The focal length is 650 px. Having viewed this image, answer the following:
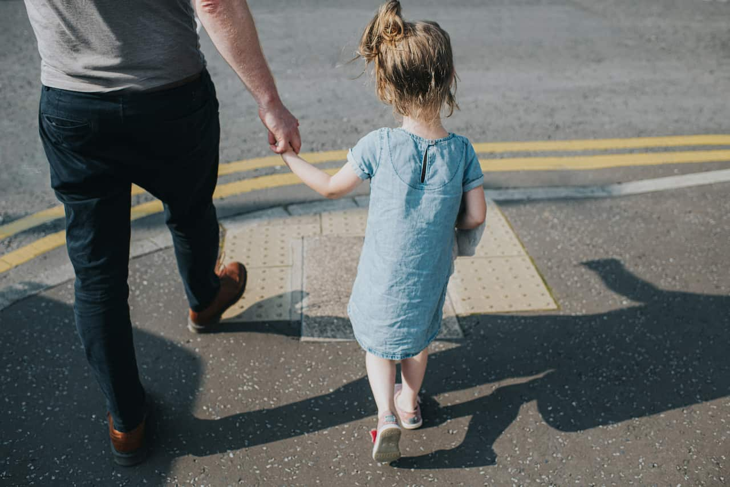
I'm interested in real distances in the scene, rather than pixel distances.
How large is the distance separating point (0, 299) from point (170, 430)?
1273mm

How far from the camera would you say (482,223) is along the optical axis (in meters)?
2.12

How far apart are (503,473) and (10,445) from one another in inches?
69.3

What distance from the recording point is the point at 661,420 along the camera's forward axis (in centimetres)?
249

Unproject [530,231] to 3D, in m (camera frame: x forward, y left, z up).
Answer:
(3.66, -0.93, 0.07)

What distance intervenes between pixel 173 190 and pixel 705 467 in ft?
6.88

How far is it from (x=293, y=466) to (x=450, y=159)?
1193mm

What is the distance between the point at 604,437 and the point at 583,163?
249 cm

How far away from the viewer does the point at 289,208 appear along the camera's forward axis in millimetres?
3875

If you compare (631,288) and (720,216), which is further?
(720,216)

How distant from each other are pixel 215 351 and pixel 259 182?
163 centimetres

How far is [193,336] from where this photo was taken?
2867 millimetres

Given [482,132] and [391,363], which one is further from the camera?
[482,132]

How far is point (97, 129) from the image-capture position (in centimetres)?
190

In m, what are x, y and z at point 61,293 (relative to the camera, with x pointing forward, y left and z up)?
(3.12, 1.45, -0.24)

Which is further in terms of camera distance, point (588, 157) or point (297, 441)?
point (588, 157)

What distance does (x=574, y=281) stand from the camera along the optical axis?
3.25 metres

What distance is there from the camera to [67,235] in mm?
2035

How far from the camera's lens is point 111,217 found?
2.02 m

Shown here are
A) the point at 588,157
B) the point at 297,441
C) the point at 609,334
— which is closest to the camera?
the point at 297,441

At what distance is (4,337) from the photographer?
2836mm

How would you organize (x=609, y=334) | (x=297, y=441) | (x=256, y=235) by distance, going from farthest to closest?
(x=256, y=235)
(x=609, y=334)
(x=297, y=441)

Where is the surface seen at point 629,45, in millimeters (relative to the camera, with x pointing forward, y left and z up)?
(6883, -2805, 2095)
